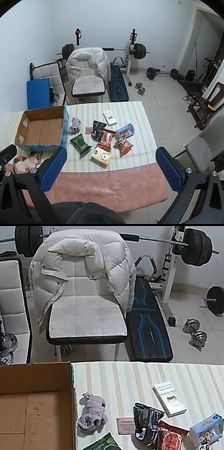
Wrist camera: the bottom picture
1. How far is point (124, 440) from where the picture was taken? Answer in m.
0.549
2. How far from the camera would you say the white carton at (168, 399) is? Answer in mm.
654
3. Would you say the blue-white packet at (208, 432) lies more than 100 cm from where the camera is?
No.
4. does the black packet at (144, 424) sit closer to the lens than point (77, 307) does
Yes.
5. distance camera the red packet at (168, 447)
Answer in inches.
21.2
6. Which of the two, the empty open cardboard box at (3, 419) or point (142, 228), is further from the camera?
point (142, 228)
